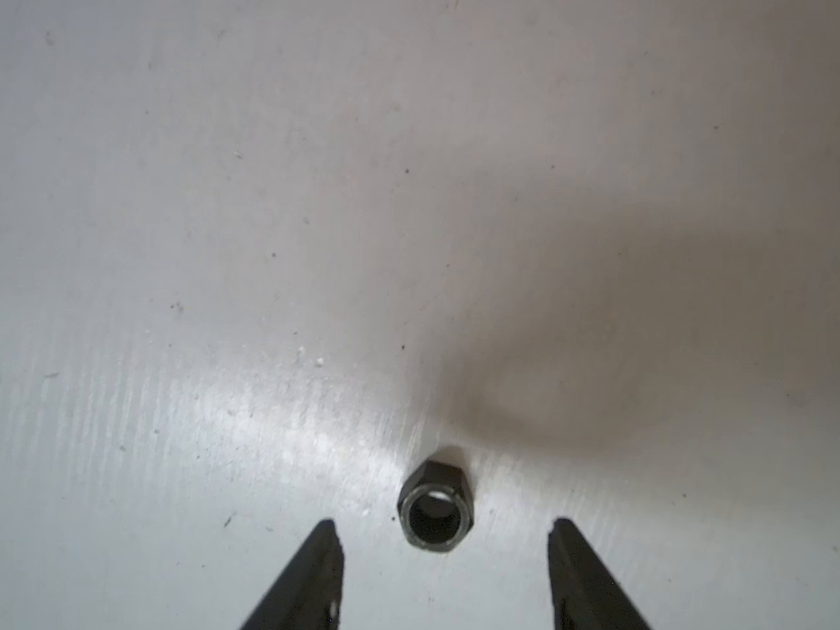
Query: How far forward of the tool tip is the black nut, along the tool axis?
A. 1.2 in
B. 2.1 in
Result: A.
